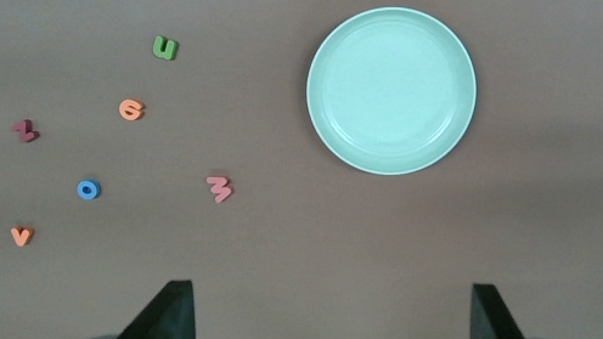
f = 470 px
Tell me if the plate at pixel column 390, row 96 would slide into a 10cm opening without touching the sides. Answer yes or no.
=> No
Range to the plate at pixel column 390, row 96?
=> Approx. 57.3cm
